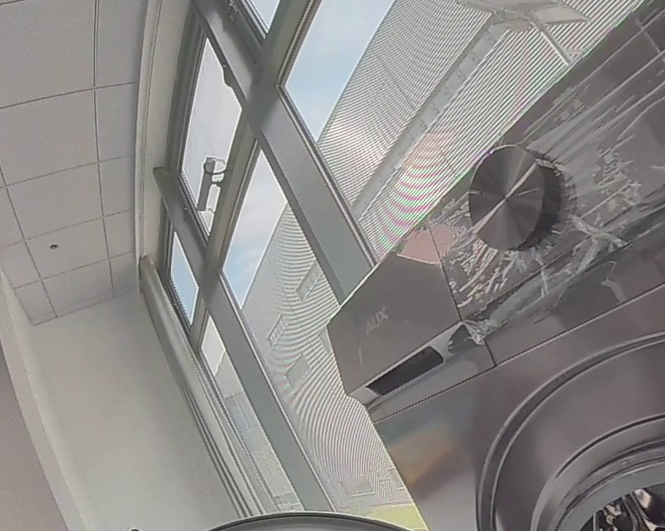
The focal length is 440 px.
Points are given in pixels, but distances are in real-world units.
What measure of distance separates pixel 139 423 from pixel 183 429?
394mm

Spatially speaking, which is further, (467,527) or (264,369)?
(264,369)

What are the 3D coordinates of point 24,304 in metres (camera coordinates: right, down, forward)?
(-2.689, 0.215, 3.521)

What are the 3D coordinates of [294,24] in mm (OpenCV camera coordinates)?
(-158, -890, 1587)

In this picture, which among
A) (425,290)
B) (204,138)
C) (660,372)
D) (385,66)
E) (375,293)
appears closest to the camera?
(660,372)

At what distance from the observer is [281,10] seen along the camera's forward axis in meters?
1.608

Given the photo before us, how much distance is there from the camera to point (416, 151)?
126.7 cm

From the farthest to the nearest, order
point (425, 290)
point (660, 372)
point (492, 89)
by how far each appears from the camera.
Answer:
point (492, 89), point (425, 290), point (660, 372)

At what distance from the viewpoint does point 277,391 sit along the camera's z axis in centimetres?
265.7

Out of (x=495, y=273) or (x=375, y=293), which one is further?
(x=375, y=293)

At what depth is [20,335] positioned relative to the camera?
2.996m

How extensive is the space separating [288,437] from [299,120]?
5.810 ft

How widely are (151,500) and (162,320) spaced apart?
1573mm

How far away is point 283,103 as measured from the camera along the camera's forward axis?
5.787 ft

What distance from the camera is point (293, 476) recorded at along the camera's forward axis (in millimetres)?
2520

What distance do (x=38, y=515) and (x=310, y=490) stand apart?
1.945 metres

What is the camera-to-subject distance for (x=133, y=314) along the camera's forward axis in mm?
4114

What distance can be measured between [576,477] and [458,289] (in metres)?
0.157

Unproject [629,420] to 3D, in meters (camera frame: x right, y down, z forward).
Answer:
(0.175, 0.086, 0.211)

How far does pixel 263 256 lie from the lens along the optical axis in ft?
7.697

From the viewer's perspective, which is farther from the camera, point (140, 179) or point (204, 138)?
point (140, 179)

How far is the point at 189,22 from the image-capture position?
233.5cm

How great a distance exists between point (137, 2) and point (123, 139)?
98.9cm
